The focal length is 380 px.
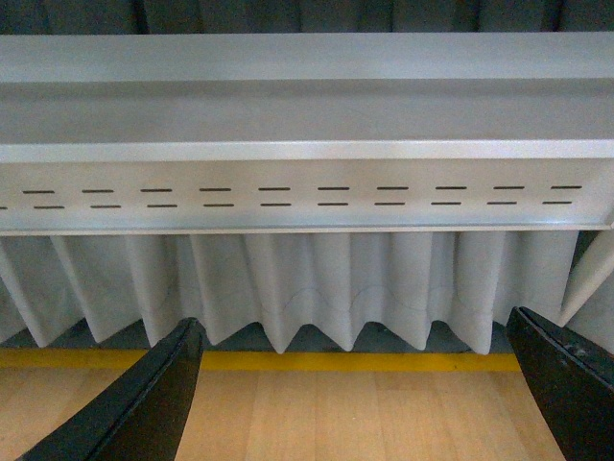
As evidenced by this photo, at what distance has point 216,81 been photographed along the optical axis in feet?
1.563

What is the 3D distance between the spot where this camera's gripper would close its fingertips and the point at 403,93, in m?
0.457

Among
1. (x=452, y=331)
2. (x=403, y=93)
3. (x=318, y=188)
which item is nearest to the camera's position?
(x=403, y=93)

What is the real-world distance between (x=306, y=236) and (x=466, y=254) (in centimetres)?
31.2

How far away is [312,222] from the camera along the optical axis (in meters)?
0.707

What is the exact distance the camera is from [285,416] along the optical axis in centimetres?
70.4

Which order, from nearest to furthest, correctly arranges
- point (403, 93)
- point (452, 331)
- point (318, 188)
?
point (403, 93) → point (318, 188) → point (452, 331)

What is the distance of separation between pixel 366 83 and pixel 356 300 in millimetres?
400

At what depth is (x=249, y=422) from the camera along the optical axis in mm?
696

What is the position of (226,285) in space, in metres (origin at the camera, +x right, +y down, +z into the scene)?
(-0.151, 0.095, 0.717)

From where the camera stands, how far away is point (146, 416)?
76 mm

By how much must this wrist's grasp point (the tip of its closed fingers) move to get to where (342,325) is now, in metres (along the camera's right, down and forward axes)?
(0.062, 0.153, 0.646)

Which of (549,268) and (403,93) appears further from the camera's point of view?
(549,268)

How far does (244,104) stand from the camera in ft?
1.561

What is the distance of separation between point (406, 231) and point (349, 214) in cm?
11.9

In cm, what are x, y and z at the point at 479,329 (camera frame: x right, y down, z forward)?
(32.0, 17.7, 70.9)

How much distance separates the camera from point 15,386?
0.706m

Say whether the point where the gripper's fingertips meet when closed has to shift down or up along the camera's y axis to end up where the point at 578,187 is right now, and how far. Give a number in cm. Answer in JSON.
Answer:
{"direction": "up", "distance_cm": 9.8}

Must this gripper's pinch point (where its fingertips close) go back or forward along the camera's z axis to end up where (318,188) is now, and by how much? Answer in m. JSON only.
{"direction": "forward", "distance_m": 0.530}

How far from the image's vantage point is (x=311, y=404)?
0.722 meters

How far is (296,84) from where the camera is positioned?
1.593 ft

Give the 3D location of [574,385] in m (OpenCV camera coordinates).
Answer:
(0.054, 0.030, 0.076)

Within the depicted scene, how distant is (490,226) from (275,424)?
53.2cm

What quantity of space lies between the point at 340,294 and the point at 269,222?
7.55 inches

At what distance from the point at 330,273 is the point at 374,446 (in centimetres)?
30.9

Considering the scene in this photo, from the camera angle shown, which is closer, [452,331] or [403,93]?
[403,93]
